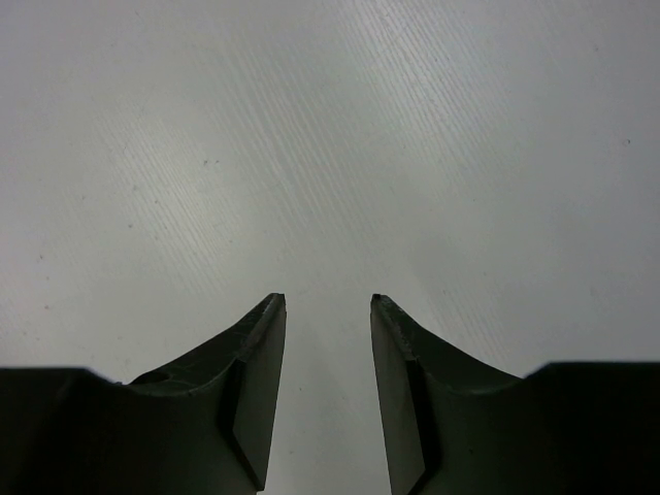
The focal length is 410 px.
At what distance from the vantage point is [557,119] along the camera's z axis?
0.223 m

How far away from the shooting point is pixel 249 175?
25.3cm

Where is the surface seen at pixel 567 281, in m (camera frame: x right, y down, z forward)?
(0.137, 0.020, 0.229)

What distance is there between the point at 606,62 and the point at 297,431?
281 mm

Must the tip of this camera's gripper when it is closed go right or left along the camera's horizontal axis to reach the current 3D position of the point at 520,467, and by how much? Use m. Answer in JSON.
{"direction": "right", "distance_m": 0.019}

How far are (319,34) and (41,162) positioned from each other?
20.5 centimetres

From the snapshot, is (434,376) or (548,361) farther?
(548,361)

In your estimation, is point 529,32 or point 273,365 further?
point 529,32

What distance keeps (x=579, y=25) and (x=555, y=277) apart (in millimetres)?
139

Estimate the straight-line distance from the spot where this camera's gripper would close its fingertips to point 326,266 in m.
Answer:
0.101

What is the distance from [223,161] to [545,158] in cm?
18.9

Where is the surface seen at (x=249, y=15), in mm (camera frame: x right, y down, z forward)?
(-47, -140, 245)

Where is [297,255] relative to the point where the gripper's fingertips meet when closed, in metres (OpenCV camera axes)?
(-0.018, -0.015, 0.103)

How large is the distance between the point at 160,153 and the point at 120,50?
7.2 centimetres

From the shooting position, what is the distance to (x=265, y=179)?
0.825 ft

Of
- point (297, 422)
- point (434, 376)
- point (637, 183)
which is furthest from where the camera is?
point (297, 422)

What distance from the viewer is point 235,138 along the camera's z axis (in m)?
0.252

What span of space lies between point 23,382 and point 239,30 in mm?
259

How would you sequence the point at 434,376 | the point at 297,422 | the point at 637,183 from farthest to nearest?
the point at 297,422, the point at 637,183, the point at 434,376

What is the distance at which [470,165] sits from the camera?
0.232 meters

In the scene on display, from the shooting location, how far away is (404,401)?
0.079 meters

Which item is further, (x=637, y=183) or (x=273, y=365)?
(x=637, y=183)

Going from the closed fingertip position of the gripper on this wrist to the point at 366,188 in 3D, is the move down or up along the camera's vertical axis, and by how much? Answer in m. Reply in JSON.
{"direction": "up", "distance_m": 0.055}

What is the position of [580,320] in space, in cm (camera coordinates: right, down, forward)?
(14.5, 4.2, 22.9)

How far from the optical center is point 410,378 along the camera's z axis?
7.3cm

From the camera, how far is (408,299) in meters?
0.244

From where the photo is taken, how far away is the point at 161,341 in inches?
10.66
